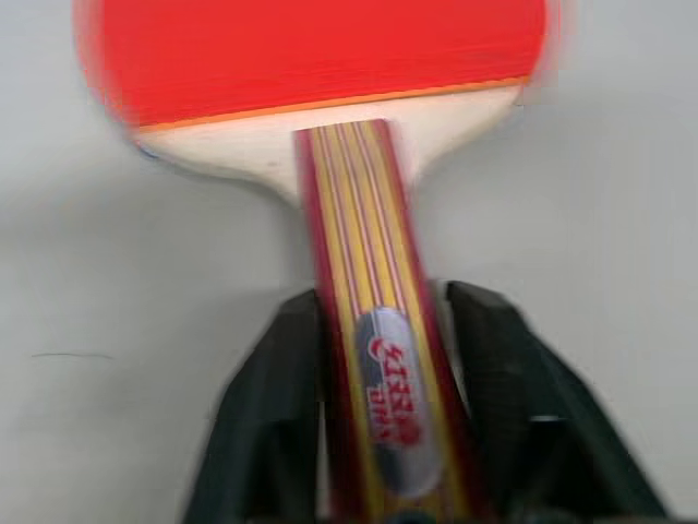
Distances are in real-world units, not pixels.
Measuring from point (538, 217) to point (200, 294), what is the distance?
92 mm

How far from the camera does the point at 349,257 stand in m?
0.088

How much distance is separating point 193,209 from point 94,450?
0.063 metres

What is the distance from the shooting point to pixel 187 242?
4.49 inches

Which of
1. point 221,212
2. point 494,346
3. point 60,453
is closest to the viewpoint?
point 494,346

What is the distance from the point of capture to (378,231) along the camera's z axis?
91 mm

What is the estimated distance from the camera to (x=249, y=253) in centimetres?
11.4

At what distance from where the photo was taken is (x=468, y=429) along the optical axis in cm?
7.6

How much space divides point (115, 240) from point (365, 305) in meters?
0.073

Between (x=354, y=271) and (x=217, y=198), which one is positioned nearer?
(x=354, y=271)

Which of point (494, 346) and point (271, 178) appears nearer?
point (494, 346)

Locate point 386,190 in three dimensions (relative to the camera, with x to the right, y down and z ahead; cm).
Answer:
(1.0, -1.6, 9.6)

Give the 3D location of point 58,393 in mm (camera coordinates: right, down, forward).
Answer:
(-65, 30, 97)

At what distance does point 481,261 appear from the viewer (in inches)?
4.43

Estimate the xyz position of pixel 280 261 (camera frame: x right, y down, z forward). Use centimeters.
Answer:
(-1.7, 0.0, 11.4)

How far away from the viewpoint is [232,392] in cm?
6.4

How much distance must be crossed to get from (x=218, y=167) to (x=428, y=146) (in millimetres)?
53

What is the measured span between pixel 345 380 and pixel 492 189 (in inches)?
2.93

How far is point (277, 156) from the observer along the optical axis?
10.6 cm

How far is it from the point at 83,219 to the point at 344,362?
8.5cm

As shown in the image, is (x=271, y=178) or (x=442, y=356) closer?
(x=442, y=356)

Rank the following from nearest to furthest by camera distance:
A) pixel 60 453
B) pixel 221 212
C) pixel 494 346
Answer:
1. pixel 494 346
2. pixel 60 453
3. pixel 221 212

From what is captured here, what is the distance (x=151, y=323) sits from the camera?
0.104 m
